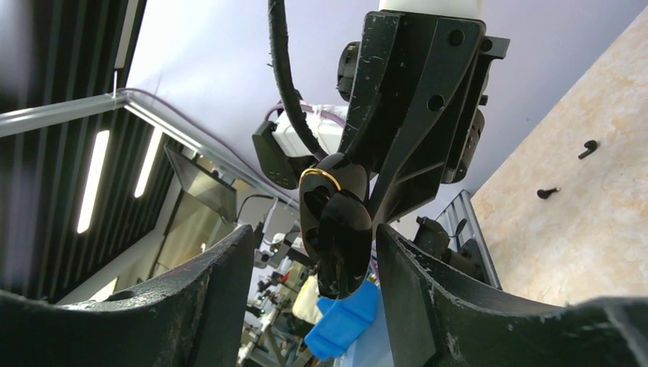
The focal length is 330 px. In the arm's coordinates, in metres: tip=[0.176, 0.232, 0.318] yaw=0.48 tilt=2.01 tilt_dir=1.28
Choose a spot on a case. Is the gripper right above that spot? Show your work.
Case: pixel (340, 234)
Where the gripper would land: (315, 231)
Gap right in the picture: about 0.008 m
Gap up in the picture: about -0.027 m
Picture right, in the arm's axes = (cos(yaw), sin(yaw)) = (cos(0.48), sin(0.48)) = (0.887, 0.462)
Picture up, in the arm's axes = (-sin(yaw), cos(yaw)) = (-0.462, 0.887)
Move = gap right * picture right + gap up * picture up = 0.008 * (0.887, 0.462) + (-0.027) * (-0.462, 0.887) = (0.020, -0.020) m
Goal = tip + move = (0.176, 0.232) + (0.020, -0.020) = (0.196, 0.212) m
Length of the move = sqrt(0.020^2 + (-0.020)^2) = 0.028 m
Lined up (within 0.02 m)? 0.028 >= 0.02, so no
